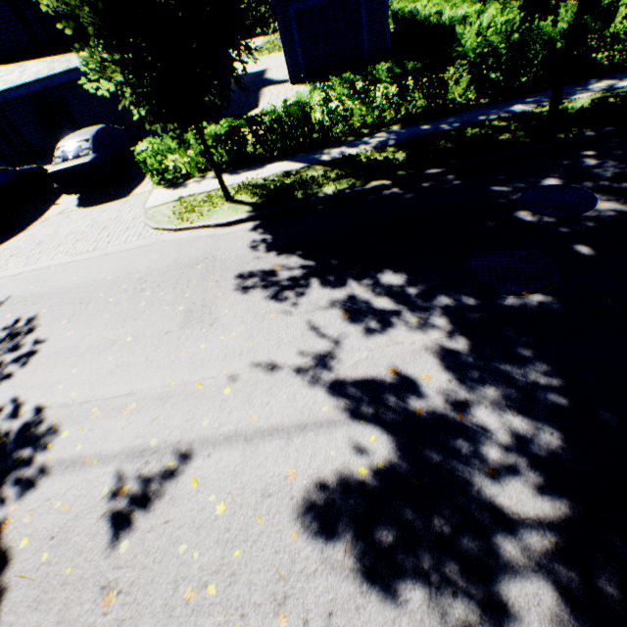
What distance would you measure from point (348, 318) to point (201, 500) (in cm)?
292

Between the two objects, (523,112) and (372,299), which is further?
(523,112)

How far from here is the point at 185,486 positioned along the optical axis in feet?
11.6

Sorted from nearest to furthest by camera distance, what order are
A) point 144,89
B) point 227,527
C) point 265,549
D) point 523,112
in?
point 265,549 → point 227,527 → point 144,89 → point 523,112

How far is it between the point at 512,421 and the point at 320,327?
8.56ft

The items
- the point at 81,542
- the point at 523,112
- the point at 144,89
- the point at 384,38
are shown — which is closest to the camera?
the point at 81,542

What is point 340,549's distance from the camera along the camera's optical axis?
2842 mm

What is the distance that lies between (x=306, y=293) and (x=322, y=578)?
3.71 m

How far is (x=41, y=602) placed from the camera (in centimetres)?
308

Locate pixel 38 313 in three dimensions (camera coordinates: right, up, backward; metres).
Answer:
(-5.85, -0.01, -6.67)

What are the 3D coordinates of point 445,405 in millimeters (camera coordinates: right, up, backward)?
(1481, -1030, -3523)

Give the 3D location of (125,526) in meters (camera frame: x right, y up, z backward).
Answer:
(-2.03, -2.30, -3.39)

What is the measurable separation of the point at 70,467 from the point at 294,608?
330 cm

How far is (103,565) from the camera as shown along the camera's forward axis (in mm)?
3182

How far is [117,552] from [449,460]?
3531 millimetres

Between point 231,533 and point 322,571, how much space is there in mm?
968

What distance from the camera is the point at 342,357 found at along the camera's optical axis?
14.0 feet

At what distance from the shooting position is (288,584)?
2.75 meters

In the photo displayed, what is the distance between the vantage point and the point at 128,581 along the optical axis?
304cm

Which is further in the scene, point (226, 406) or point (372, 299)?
point (372, 299)

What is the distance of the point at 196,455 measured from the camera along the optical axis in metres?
3.77

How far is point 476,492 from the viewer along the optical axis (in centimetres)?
291

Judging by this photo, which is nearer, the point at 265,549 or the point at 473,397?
the point at 265,549
